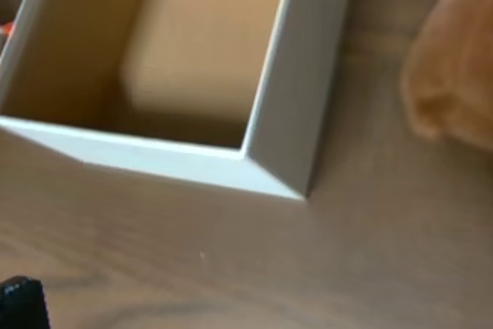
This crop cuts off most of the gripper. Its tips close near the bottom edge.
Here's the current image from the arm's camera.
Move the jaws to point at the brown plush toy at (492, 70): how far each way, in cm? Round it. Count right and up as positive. [10, 1]
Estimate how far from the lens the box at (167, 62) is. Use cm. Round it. 39
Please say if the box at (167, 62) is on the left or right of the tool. left
